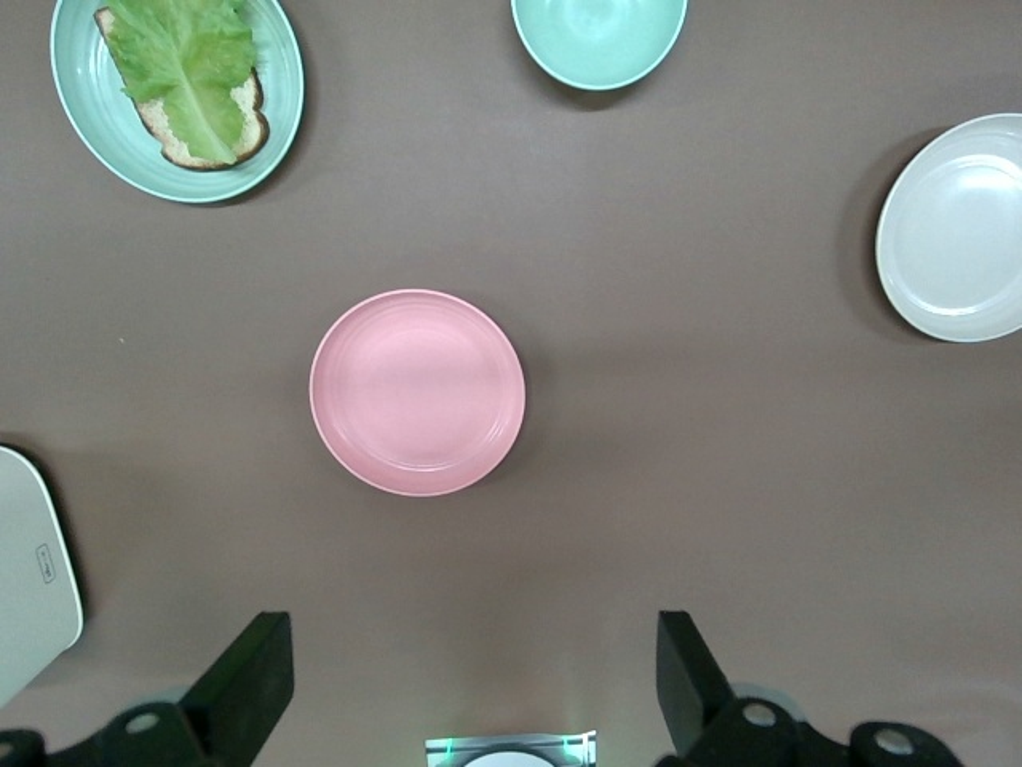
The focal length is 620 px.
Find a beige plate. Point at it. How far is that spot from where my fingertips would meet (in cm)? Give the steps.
Where the fingertips would meet: at (477, 624), depth ~ 16.4 cm
Beige plate: at (957, 229), depth ~ 55.4 cm
Forward = object depth - fingertip depth = 55.4 - 16.4 = 39.0 cm
Right of the fingertips ~ 40.9 cm
Down from the fingertips ~ -20.8 cm
Straight-line distance = sqrt(forward**2 + right**2 + down**2) = sqrt(39.0**2 + 40.9**2 + (-20.8)**2) = 60.2 cm
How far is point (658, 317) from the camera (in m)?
0.581
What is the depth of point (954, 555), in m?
0.650
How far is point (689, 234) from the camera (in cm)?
56.2
